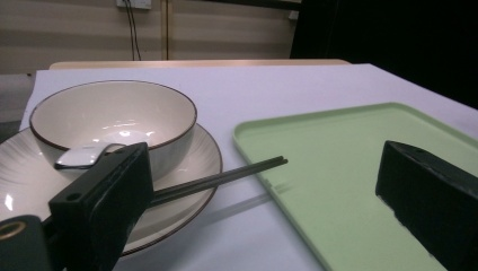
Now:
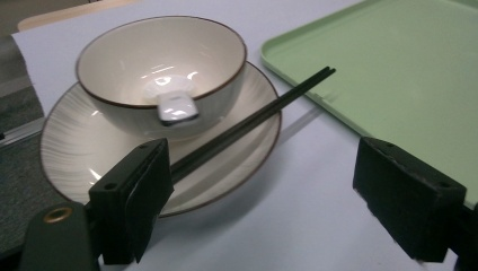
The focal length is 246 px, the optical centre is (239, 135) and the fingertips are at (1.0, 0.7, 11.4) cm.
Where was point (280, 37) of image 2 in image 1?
[256, 122]
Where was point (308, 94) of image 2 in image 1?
[261, 178]
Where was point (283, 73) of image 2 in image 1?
[246, 155]
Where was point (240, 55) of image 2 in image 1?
[191, 119]
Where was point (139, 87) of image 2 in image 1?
[98, 136]
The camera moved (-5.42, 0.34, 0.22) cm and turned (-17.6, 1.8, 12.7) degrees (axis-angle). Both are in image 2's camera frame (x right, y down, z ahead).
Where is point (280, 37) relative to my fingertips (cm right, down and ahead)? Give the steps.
Match in image 1: (256, 122)
Lens distortion: small
With the camera's turn undone = (256, 122) rotated by (17.6, -1.8, -12.7) degrees = (237, 40)
Shift in x = 237 − 280 = -43 px
Pixels from centre = 237 − 239 = -2 px
Depth = (focal length × move right − pixels from centre × move ahead) ÷ shift = (246 × (-5.42) − (-2) × 0.22) ÷ (-43) = (-1333.32 − (-0.44)) ÷ (-43) = -1332.88 ÷ (-43) = 31.0 cm
Right of the camera = (x − centre x) × depth ÷ focal length = (280 − 239) × 31.0 ÷ 246 = 5.2 cm
Down from the camera = (y − centre y) × depth ÷ focal length = (37 − 135) × 31.0 ÷ 246 = -12.3 cm
Offset = (right, down, depth) − fingertips = (5.2, -12.3, 31.0) − (1.0, 0.7, 11.4) = (4.2, -13.0, 19.6) cm
Is that point where the fingertips would close? no
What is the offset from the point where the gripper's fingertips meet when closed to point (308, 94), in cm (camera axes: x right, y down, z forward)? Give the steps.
Match in image 1: (261, 178)
Lens distortion: small
With the camera's turn undone = (261, 178) rotated by (17.6, -1.8, -12.7) degrees = (254, 97)
Shift in x = 254 − 308 = -54 px
Pixels from centre = 254 − 239 = 15 px
Depth = (focal length × move right − pixels from centre × move ahead) ÷ shift = (246 × (-5.42) − 15 × 0.22) ÷ (-54) = (-1333.32 − 3.3) ÷ (-54) = -1336.62 ÷ (-54) = 24.8 cm
Right of the camera = (x − centre x) × depth ÷ focal length = (308 − 239) × 24.8 ÷ 246 = 7.0 cm
Down from the camera = (y − centre y) × depth ÷ focal length = (94 − 135) × 24.8 ÷ 246 = -4.1 cm
Offset = (right, down, depth) − fingertips = (7.0, -4.1, 24.8) − (1.0, 0.7, 11.4) = (6.0, -4.8, 13.4) cm
Is that point where the fingertips would close? no
